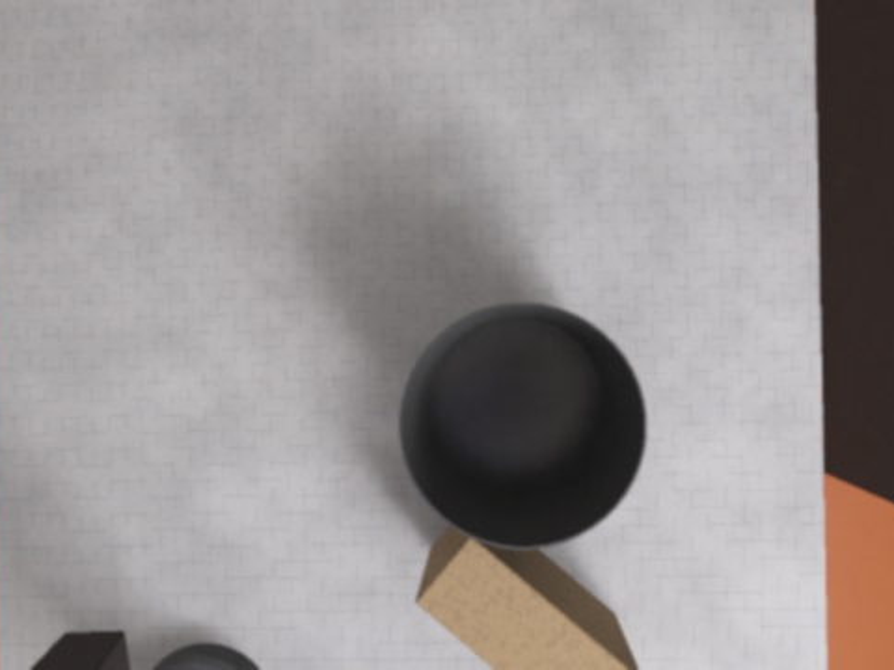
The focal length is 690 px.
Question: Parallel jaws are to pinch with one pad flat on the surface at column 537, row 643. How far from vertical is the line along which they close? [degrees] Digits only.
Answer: 0

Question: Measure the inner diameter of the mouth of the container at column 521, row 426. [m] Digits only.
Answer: 0.115

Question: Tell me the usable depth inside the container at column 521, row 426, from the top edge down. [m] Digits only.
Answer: 0.098

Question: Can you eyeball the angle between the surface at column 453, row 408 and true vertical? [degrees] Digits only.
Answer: 90

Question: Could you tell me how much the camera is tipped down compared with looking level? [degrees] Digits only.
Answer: 86

